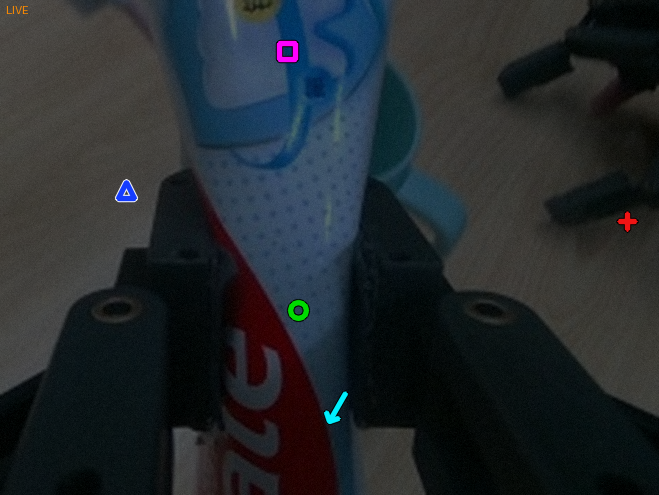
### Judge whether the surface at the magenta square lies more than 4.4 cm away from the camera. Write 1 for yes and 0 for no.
1

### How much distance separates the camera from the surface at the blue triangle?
The camera is 29.6 cm from the surface at the blue triangle.

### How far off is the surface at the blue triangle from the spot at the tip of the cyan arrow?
That's roughly 24.1 cm.

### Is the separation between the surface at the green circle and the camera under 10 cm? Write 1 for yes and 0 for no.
1

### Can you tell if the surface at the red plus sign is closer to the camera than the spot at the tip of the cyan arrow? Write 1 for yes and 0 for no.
0

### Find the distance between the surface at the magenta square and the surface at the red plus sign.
Straight line: 33.9 cm.

